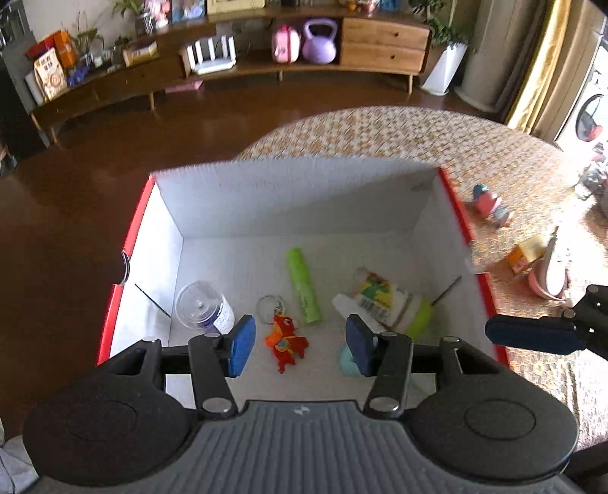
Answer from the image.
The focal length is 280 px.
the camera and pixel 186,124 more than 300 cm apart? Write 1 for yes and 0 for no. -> 0
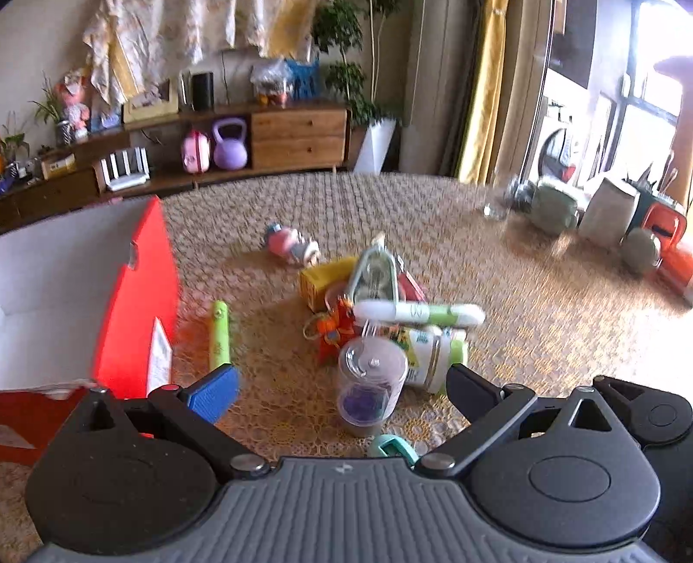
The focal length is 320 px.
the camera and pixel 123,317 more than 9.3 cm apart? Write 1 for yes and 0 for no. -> 1
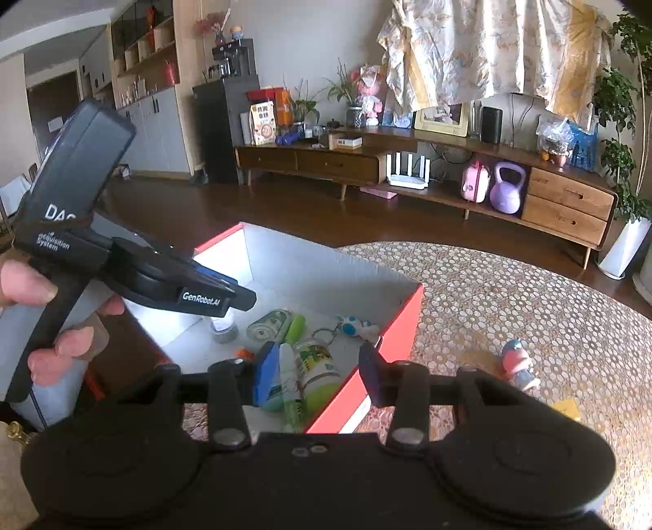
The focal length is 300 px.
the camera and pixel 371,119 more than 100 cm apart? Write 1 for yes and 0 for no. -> 1
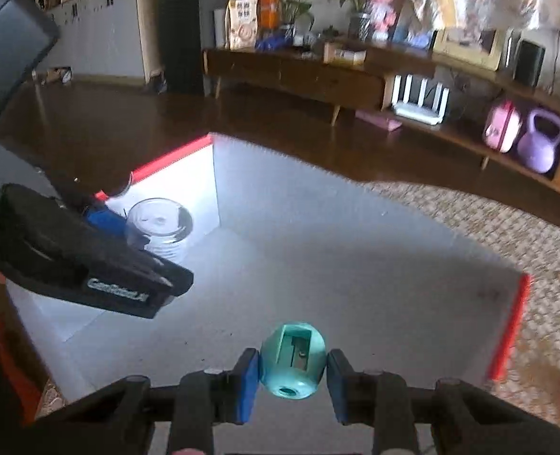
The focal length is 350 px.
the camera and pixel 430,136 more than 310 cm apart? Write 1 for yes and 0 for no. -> 0
